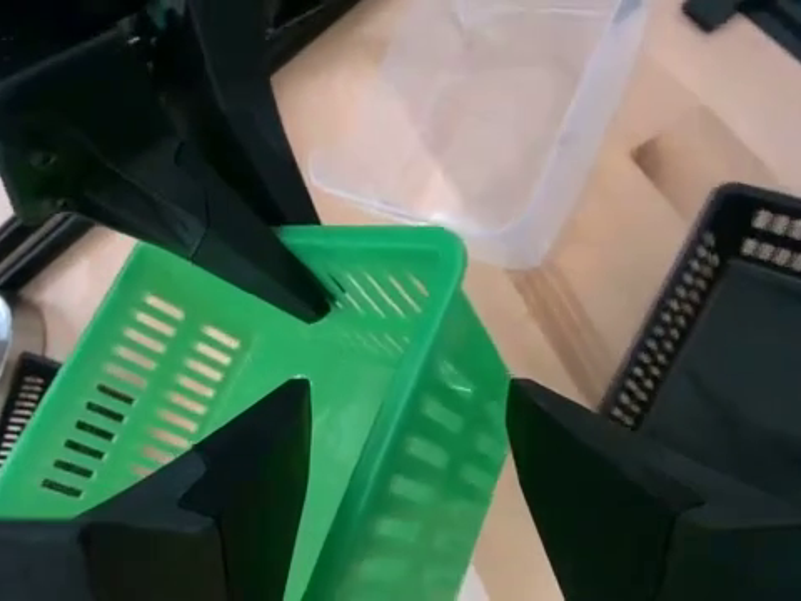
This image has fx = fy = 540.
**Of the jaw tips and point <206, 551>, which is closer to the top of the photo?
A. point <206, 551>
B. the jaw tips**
B.

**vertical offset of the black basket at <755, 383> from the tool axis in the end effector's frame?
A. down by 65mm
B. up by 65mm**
A.

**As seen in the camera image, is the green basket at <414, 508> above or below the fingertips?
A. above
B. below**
B.

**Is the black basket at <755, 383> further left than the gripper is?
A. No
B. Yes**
A.

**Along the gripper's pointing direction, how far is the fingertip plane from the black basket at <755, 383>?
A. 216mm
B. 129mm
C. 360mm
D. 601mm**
B.

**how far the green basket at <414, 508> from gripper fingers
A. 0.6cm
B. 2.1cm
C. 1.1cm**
B.

